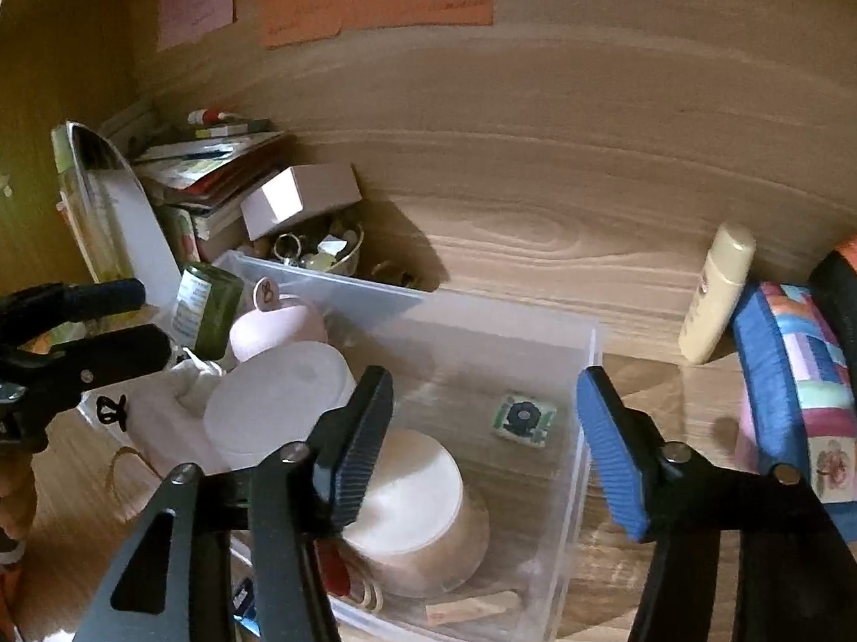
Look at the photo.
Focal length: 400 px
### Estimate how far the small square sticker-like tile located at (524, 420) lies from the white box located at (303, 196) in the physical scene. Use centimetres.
21cm.

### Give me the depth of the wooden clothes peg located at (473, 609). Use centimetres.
12cm.

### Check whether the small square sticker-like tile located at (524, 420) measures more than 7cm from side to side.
No.

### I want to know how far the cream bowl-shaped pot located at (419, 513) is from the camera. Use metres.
0.12m.

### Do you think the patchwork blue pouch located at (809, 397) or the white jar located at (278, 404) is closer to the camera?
The white jar.

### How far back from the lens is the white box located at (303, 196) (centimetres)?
25cm.

